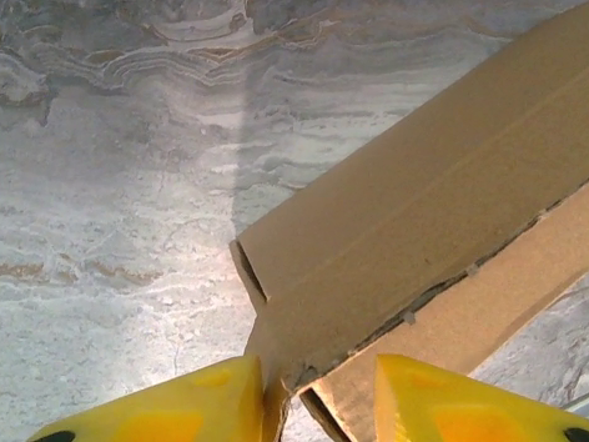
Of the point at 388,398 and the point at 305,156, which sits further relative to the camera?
the point at 305,156

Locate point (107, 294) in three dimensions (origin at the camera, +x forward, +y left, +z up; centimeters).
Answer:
(24.2, 9.0, -3.5)

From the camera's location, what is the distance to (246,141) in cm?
24.6

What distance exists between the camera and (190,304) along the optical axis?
0.250 meters

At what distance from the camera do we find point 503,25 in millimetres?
265

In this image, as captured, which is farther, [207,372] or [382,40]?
[382,40]

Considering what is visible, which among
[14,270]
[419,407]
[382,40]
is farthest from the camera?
[382,40]

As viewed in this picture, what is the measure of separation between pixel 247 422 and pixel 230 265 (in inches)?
6.89

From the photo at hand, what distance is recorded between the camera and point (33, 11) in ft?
0.726

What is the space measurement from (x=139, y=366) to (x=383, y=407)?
194 millimetres

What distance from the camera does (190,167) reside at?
242mm

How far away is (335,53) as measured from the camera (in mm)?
249

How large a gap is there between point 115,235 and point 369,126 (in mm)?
140

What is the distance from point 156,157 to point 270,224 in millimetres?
67

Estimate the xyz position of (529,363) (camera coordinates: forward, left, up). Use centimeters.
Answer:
(29.1, -14.1, -8.5)

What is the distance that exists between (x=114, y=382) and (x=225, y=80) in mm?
159

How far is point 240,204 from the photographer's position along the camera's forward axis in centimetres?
24.9

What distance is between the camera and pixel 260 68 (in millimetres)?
243

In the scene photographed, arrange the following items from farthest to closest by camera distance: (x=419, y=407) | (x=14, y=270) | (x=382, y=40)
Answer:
(x=382, y=40) > (x=14, y=270) > (x=419, y=407)

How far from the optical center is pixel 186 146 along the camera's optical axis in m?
0.241

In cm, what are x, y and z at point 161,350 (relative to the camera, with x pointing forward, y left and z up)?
(25.0, 6.6, -6.4)

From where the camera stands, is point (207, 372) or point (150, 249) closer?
point (207, 372)

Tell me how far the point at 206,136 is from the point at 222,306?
8.6cm
